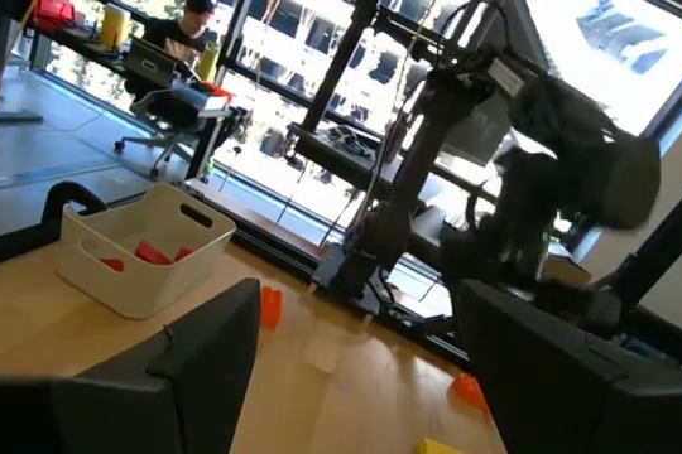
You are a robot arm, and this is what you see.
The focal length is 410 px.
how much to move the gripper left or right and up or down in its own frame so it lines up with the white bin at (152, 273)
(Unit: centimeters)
Shift 18.8 centimeters to the left and 13.3 centimeters down.

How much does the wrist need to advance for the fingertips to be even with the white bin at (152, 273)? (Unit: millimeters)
Approx. 291 millimeters.

